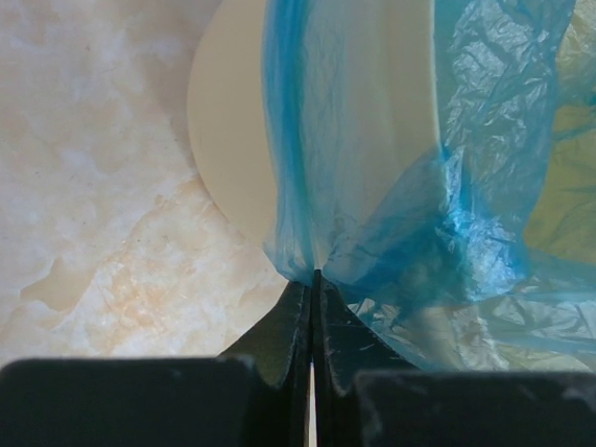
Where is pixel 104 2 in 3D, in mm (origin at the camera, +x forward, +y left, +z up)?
(271, 116, 132)

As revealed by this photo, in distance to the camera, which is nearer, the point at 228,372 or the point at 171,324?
the point at 228,372

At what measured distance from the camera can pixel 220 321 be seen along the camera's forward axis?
0.331 meters

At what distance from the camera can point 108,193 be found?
0.938 ft

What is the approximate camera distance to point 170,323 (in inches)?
12.38

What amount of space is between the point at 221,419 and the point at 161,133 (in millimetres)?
286

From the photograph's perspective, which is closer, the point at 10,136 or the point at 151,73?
the point at 10,136

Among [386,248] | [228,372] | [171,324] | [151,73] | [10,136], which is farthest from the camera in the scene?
[171,324]

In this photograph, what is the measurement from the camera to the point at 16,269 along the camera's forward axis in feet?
0.884

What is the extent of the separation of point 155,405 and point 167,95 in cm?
28.8

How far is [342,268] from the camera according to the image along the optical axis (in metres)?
0.141

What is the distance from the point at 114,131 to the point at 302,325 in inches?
9.14

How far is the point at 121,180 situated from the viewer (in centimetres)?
28.9

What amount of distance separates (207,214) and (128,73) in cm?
10.2

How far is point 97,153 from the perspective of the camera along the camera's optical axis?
0.919 feet

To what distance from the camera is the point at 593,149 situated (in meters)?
0.210

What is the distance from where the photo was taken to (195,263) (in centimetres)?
31.7

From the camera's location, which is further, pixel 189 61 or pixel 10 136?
pixel 189 61

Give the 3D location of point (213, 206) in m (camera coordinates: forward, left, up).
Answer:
(0.317, 0.059, 0.012)

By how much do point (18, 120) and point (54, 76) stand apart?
0.033 m

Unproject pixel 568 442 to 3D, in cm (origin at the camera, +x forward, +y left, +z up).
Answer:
(2.9, -1.8, -1.4)

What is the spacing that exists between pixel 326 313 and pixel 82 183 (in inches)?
9.02

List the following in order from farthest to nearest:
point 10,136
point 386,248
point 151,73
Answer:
point 151,73 → point 10,136 → point 386,248
